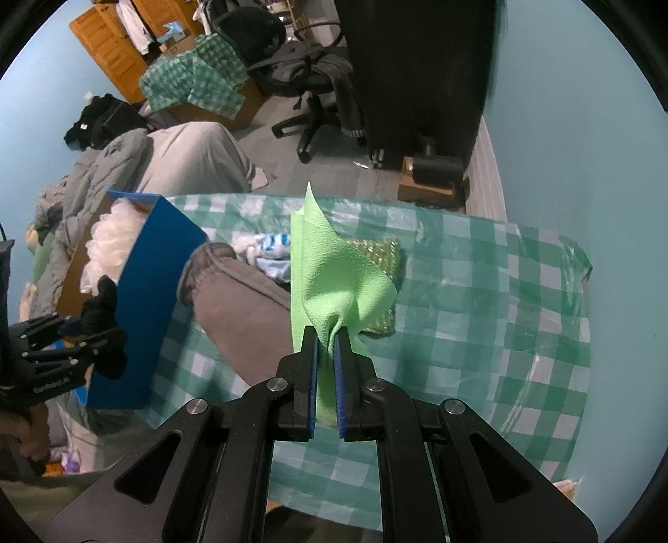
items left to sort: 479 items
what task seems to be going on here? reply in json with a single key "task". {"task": "picking up and moving cloth items on a table with grippers"}
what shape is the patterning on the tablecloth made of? it's made of squares in a checked pattern.
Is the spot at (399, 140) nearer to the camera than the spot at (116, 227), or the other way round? spot at (116, 227)
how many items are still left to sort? 479 items
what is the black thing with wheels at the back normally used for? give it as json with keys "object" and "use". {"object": "office chair", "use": "sitting on, usually at a desk"}
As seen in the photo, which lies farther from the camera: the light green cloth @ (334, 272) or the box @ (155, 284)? box
